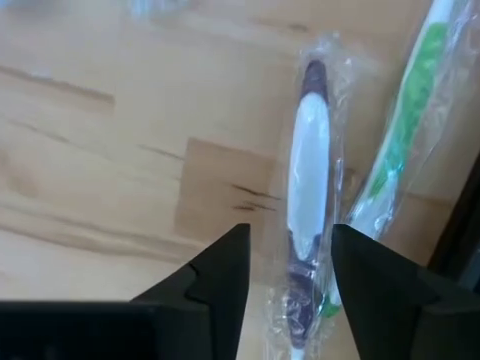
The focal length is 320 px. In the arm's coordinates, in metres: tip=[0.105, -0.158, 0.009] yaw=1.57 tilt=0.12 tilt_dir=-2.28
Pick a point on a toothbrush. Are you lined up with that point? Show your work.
Toothbrush: at (311, 138)
Going straight down, the gripper lands at: (292, 223)
Offset right in the picture ≈ 0.006 m
Offset up in the picture ≈ 0.032 m
Picture right, in the arm's axes = (cos(yaw), sin(yaw)) = (cos(1.57), sin(1.57)) = (0.001, 1.000)
Picture up, in the arm's axes = (-sin(yaw), cos(yaw)) = (-1.000, 0.001)
Move = offset right × picture right + offset up × picture up = 0.006 × (0.001, 1.000) + 0.032 × (-1.000, 0.001) = (-0.032, 0.006) m
New position = tip + move = (0.105, -0.158) + (-0.032, 0.006) = (0.073, -0.152) m
Distance to move = √((-0.032)² + 0.006²) = 0.033 m
Lined up (within 0.02 m)? 0.033 ≥ 0.02, so no
